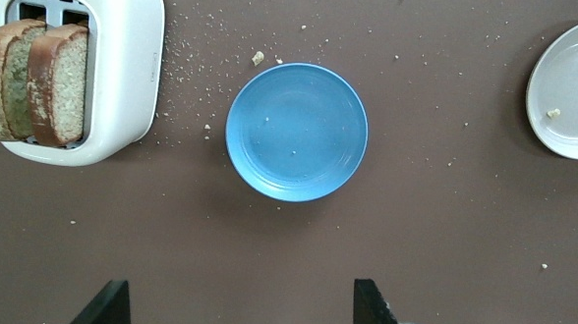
[request] Identify the direction, left or right, in which the slice must move to be horizontally centred in the picture.
[reply] Right.
[request] The slice: which way does the blue plate near column 297, row 124 have to move to get there, right or left?
[reply] Left.
[request] does moving the blue plate near column 297, row 124 to the slice mean bringing it closer to the camera or farther from the camera?
[reply] Closer.
[request] is the blue plate near column 297, row 124 down or up from the slice in the photo? one word answer
[reply] Down.
